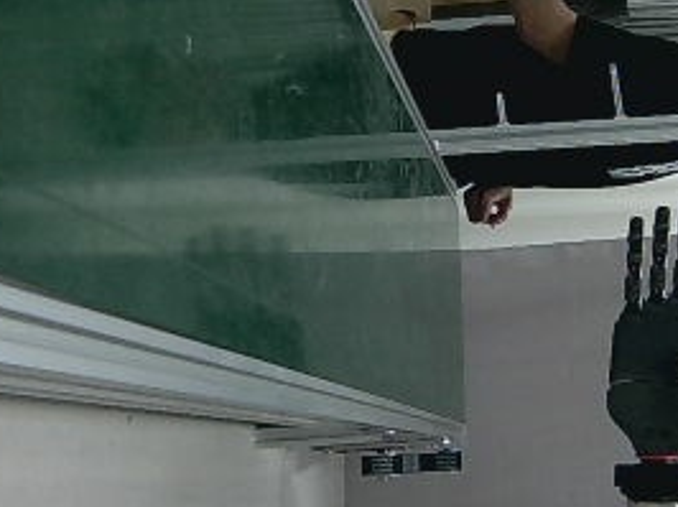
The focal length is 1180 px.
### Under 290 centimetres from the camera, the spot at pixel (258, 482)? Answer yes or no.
Yes

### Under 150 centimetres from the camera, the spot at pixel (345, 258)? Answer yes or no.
Yes

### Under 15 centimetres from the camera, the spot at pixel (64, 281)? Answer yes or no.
No

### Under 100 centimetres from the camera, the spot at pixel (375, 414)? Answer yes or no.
Yes

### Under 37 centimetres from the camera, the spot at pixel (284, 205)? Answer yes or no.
No

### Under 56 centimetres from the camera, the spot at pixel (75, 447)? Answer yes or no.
No

